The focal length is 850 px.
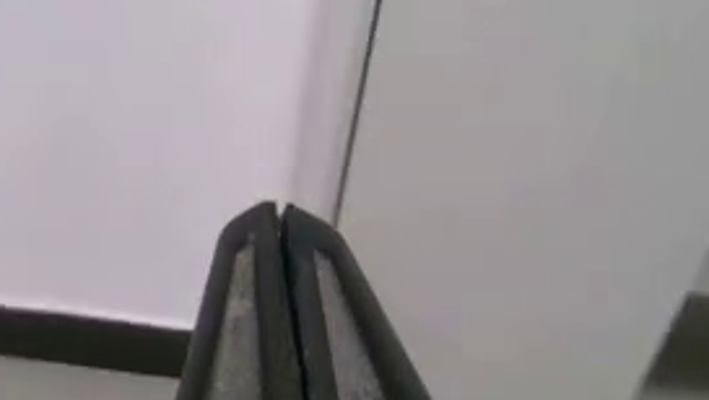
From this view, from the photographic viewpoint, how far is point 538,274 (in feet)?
1.827

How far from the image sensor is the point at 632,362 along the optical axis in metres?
0.602

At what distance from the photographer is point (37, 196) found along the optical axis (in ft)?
2.503

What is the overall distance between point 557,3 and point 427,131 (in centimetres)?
9.2

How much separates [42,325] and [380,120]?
48.9 centimetres

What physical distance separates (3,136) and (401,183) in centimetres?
40.9

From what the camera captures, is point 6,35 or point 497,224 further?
point 6,35

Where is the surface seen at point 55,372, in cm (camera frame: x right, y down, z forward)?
(-30.1, 17.4, 81.9)

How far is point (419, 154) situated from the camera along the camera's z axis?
504 mm

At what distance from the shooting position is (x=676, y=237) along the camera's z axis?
0.551 meters

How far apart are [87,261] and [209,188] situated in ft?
0.479

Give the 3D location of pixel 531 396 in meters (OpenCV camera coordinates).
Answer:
(0.122, 0.138, 0.614)

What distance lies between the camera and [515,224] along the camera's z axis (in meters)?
0.535

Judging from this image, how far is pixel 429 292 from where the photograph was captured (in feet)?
1.826

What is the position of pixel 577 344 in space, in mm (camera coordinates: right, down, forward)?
(146, 97, 590)

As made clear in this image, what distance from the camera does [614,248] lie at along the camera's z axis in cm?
55.1

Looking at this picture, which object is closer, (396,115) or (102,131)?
(396,115)

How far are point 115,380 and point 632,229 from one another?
520 mm

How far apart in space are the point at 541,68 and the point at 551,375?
0.227m

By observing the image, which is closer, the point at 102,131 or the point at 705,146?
the point at 705,146

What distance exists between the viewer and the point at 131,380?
83.1 centimetres
